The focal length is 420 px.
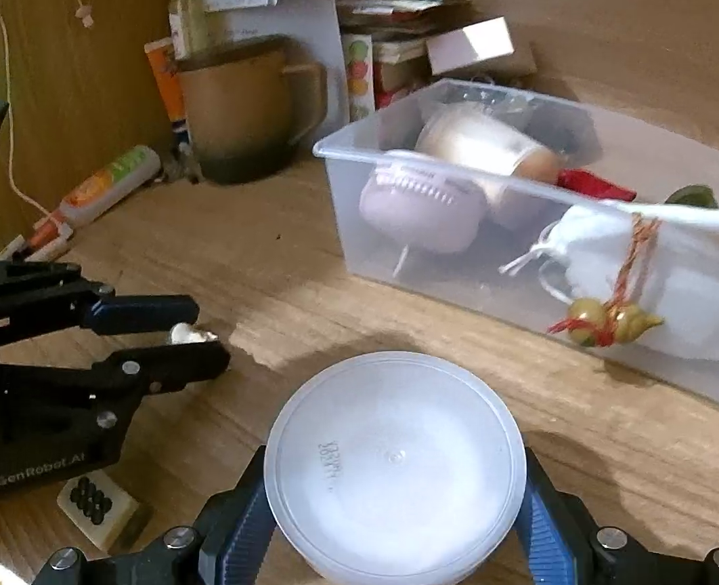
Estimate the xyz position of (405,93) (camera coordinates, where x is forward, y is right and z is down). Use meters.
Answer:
(0.329, 0.036, -0.172)

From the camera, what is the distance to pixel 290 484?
90mm

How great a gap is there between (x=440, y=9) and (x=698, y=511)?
15.52 inches

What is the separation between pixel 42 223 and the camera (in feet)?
1.007

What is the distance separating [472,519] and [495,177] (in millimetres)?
117

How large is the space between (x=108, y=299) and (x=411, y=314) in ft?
0.475

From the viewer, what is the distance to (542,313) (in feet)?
0.571

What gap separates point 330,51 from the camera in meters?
0.295

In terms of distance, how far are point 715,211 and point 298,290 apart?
19.7cm

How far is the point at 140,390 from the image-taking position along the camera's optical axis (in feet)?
0.449

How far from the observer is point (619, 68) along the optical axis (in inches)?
10.90

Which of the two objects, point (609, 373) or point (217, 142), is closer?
point (609, 373)

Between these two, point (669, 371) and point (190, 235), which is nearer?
point (669, 371)

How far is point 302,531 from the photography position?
81mm

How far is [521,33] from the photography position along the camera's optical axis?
0.311 metres

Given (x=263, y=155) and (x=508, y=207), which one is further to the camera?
(x=263, y=155)

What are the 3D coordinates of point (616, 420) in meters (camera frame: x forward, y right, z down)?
(0.144, 0.107, 0.051)

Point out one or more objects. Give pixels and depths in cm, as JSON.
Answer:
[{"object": "shell", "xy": [191, 331], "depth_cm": 18.4}, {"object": "round white plastic tub", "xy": [390, 478], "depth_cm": 8.9}]
